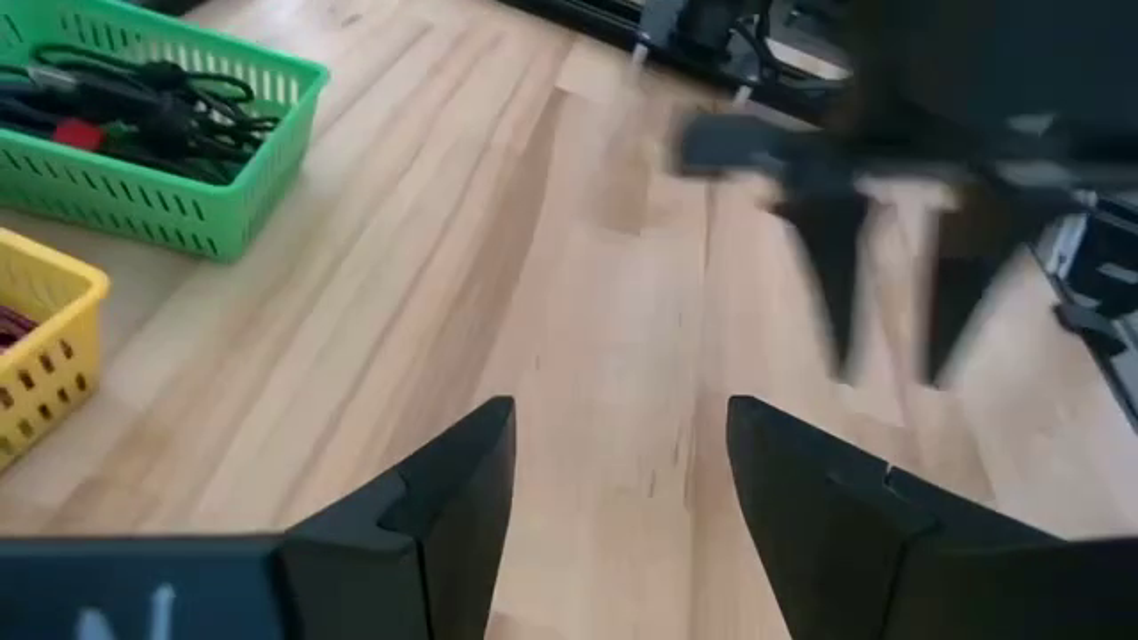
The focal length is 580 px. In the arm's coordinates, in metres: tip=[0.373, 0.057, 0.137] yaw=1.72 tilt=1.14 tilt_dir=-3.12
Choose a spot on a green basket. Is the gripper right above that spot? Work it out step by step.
Green basket: pixel (73, 185)
Where the gripper would land: (498, 637)
Error right in the image ~ -0.199 m
Error up in the image ~ 0.142 m
Image right, in the arm's axes = (cos(yaw), sin(yaw)) = (cos(1.72), sin(1.72)) = (-0.149, 0.989)
Image up, in the arm's axes = (-sin(yaw), cos(yaw)) = (-0.989, -0.149)
Move = error right * image right + error up * image up = -0.199 * (-0.149, 0.989) + 0.142 * (-0.989, -0.149) = (-0.111, -0.218) m
Goal = tip + move = (0.373, 0.057) + (-0.111, -0.218) = (0.262, -0.161) m
Distance to move = sqrt((-0.111)**2 + (-0.218)**2) = 0.245 m
Lined up (within 0.02 m)? 0.245 >= 0.02, so no
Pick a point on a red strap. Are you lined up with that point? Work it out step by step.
Red strap: pixel (77, 134)
Where the gripper would land: (498, 637)
Error right in the image ~ -0.205 m
Error up in the image ~ 0.161 m
Image right, in the arm's axes = (cos(yaw), sin(yaw)) = (cos(1.72), sin(1.72)) = (-0.149, 0.989)
Image up, in the arm's axes = (-sin(yaw), cos(yaw)) = (-0.989, -0.149)
Move = error right * image right + error up * image up = -0.205 * (-0.149, 0.989) + 0.161 * (-0.989, -0.149) = (-0.129, -0.227) m
Goal = tip + move = (0.373, 0.057) + (-0.129, -0.227) = (0.244, -0.170) m
Distance to move = sqrt((-0.129)**2 + (-0.227)**2) = 0.261 m
Lined up (within 0.02 m)? 0.261 >= 0.02, so no
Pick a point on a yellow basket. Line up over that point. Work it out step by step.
Yellow basket: pixel (54, 287)
Where the gripper would land: (498, 637)
Error right in the image ~ -0.171 m
Error up in the image ~ 0.082 m
Image right, in the arm's axes = (cos(yaw), sin(yaw)) = (cos(1.72), sin(1.72)) = (-0.149, 0.989)
Image up, in the arm's axes = (-sin(yaw), cos(yaw)) = (-0.989, -0.149)
Move = error right * image right + error up * image up = -0.171 * (-0.149, 0.989) + 0.082 * (-0.989, -0.149) = (-0.056, -0.181) m
Goal = tip + move = (0.373, 0.057) + (-0.056, -0.181) = (0.317, -0.124) m
Distance to move = sqrt((-0.056)**2 + (-0.181)**2) = 0.189 m
Lined up to begin with (within 0.02 m)? 0.189 >= 0.02, so no
